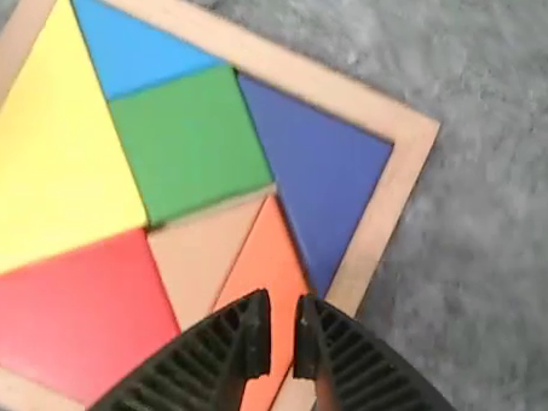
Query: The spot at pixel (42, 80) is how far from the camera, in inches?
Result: 6.1
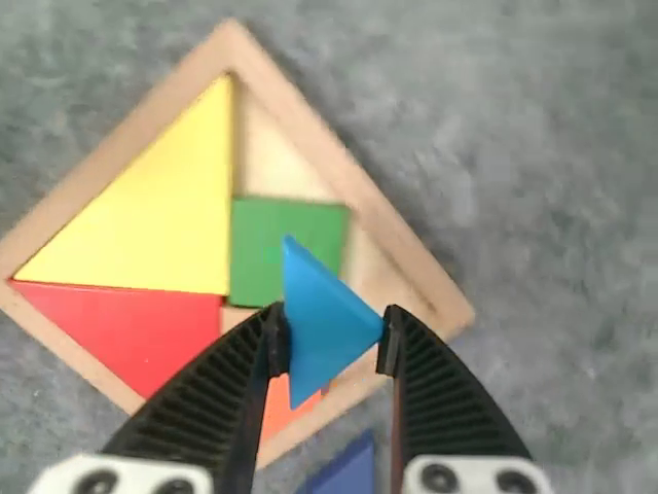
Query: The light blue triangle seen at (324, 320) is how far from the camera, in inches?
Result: 4.4
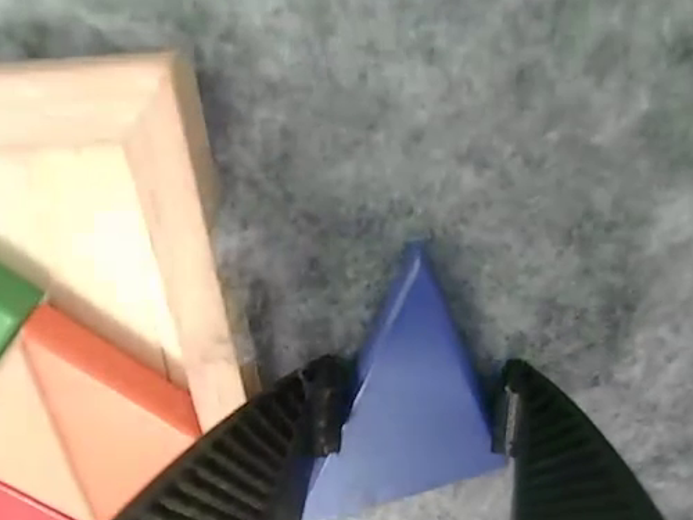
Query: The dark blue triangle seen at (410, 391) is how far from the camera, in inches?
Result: 4.4
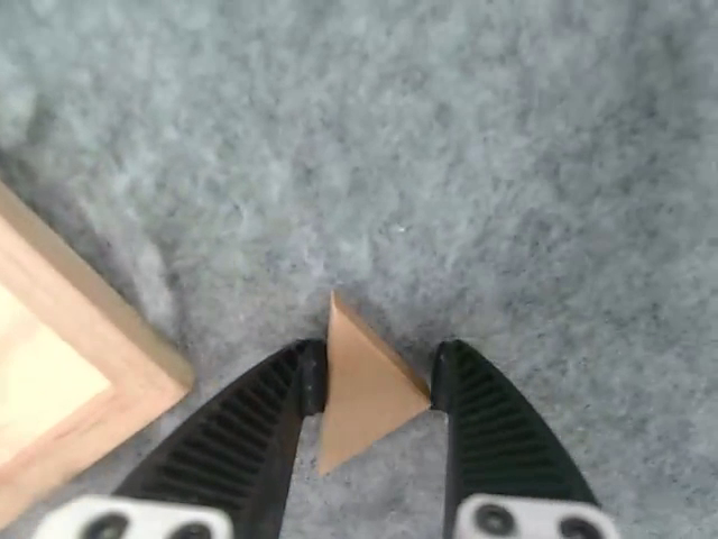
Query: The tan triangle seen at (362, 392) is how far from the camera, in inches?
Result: 4.5
